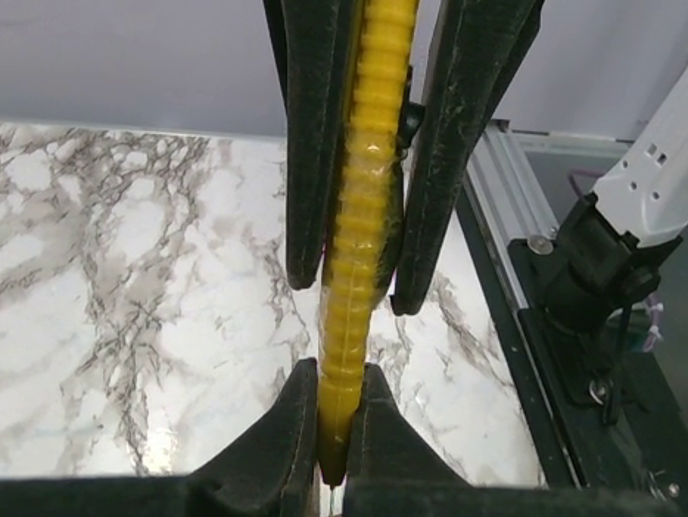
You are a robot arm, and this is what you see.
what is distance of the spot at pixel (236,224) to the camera Around 57.4 centimeters.
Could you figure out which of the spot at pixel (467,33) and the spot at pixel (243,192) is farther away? The spot at pixel (243,192) is the farther one.
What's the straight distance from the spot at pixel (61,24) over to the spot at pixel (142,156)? Approximately 14.5 centimeters.
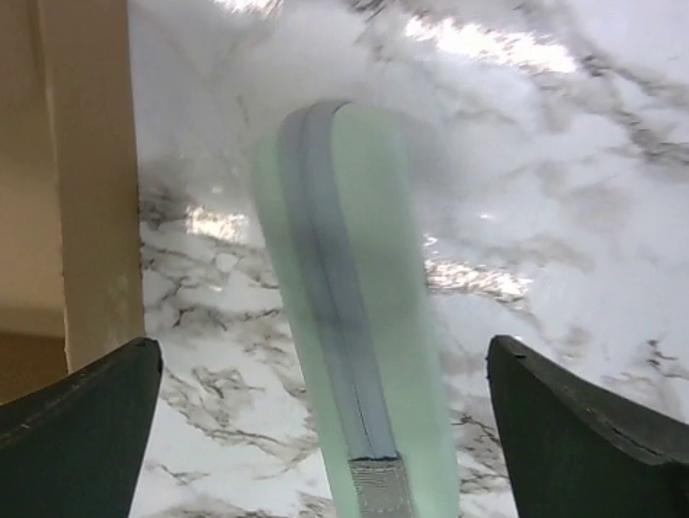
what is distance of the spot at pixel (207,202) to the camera Around 25.6 centimeters.
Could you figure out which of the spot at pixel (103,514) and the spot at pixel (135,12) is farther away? The spot at pixel (135,12) is the farther one.
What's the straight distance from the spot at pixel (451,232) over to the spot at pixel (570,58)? Approximately 8.3 centimeters.
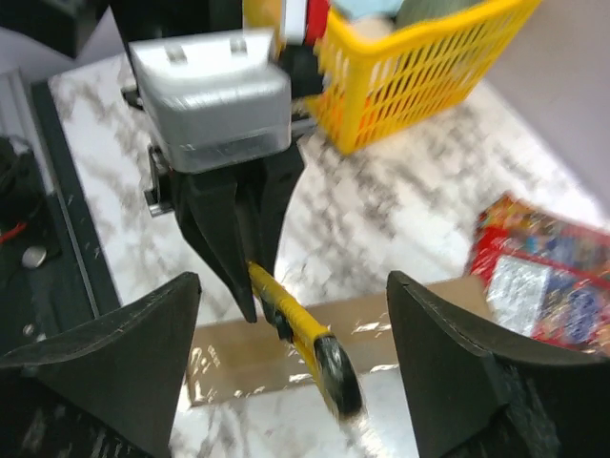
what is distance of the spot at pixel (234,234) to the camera Around 20.0 centimeters.
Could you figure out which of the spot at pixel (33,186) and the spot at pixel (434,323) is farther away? The spot at pixel (33,186) is the farther one.
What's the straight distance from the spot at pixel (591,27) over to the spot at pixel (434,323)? Approximately 60.6 centimeters.
